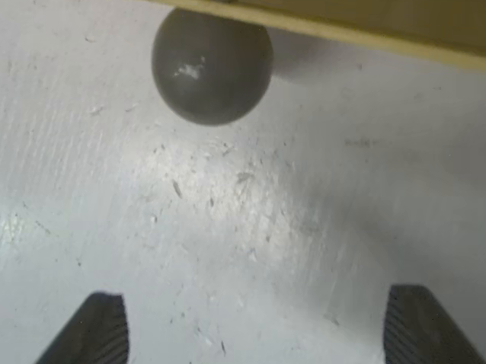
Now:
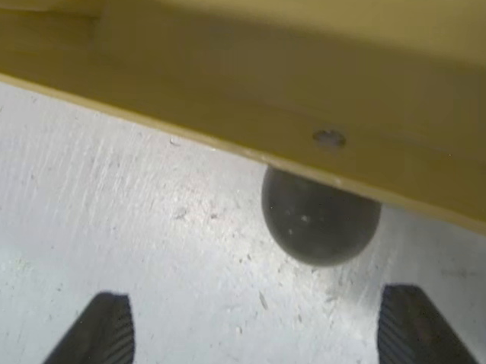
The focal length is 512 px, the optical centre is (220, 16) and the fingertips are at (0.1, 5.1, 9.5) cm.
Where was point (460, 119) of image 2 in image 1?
out of view
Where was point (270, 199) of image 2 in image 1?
[159, 55]
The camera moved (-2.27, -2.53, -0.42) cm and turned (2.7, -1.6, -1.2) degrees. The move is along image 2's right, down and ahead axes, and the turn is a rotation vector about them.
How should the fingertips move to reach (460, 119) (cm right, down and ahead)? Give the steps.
Same point in image 1: out of view, so can't triangulate
Estimated depth: about 13.2 cm
Right of the camera: about 6.1 cm
Down from the camera: about 2.5 cm
From the fingertips = (right, down, depth) - fingertips = (6.1, 2.5, 13.2) - (0.1, 5.1, 9.5) = (6.0, -2.6, 3.7) cm
Would the fingertips close on that exact spot? no
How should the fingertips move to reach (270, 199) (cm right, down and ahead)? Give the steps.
Same point in image 1: (159, 55)
Lens distortion: small, but non-square pixels can throw off triangulation
Estimated depth: about 11.9 cm
Right of the camera: about 1.2 cm
Down from the camera: about 4.0 cm
From the fingertips = (right, down, depth) - fingertips = (1.2, 4.0, 11.9) - (0.1, 5.1, 9.5) = (1.1, -1.1, 2.4) cm
Would the fingertips close on that exact spot? no
